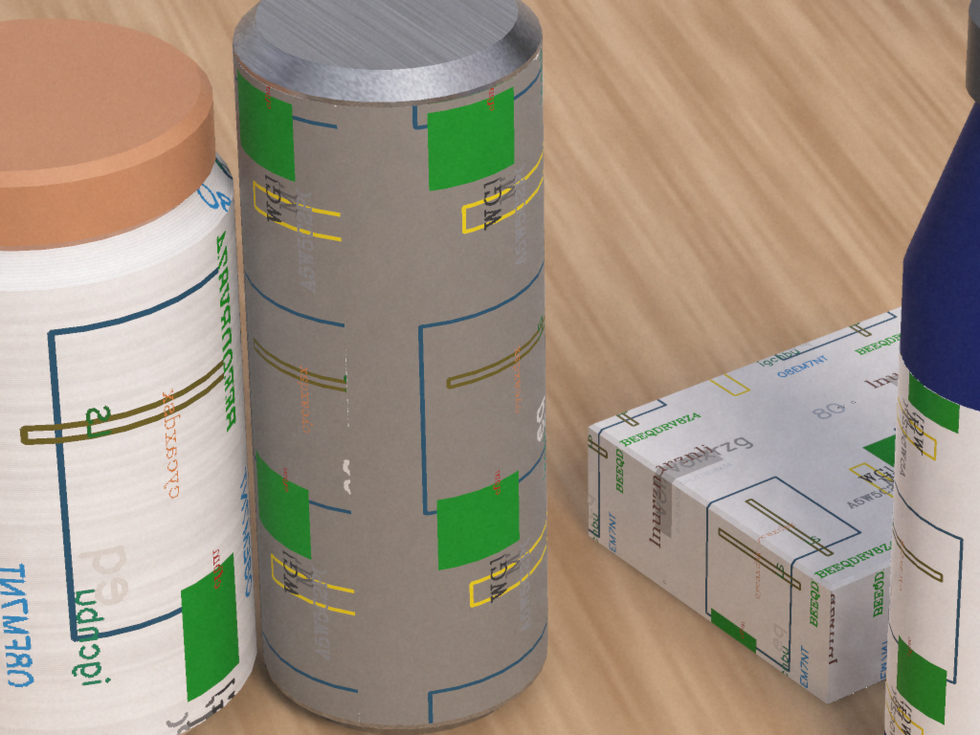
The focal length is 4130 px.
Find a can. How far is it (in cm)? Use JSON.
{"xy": [396, 352], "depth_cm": 70.8}
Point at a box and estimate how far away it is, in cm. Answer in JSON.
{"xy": [768, 501], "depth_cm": 77.1}
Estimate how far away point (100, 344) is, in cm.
69.7
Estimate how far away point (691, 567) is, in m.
0.782
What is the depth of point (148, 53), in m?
0.722
